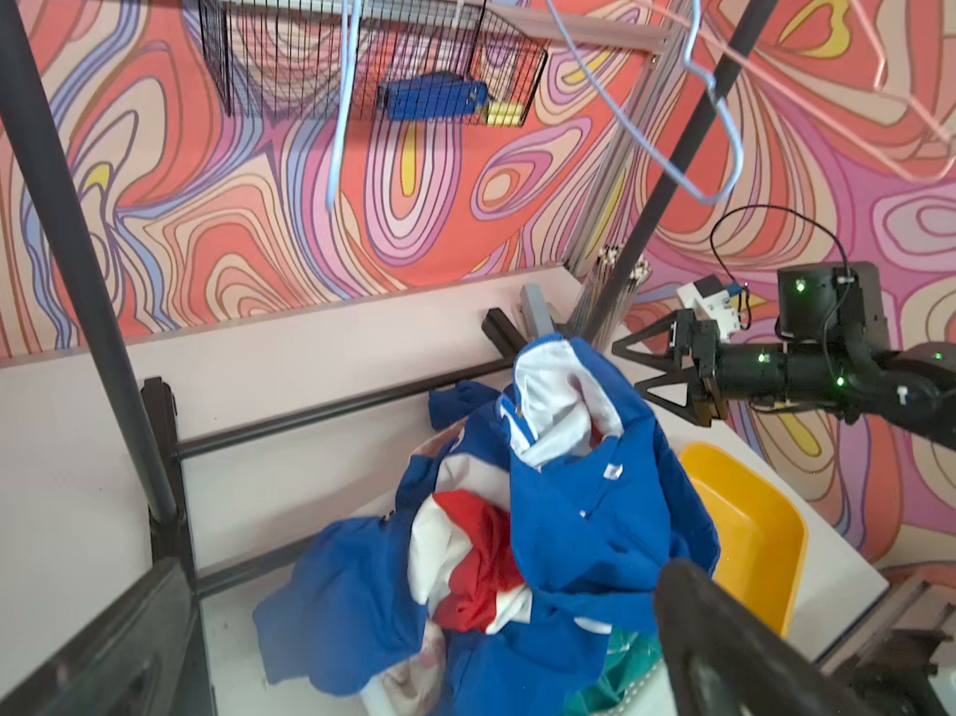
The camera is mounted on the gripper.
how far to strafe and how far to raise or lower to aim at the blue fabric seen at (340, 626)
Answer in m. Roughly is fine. About 0.06 meters to the left and 0.28 meters down.
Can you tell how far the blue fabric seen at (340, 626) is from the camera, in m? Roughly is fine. About 0.37 meters.
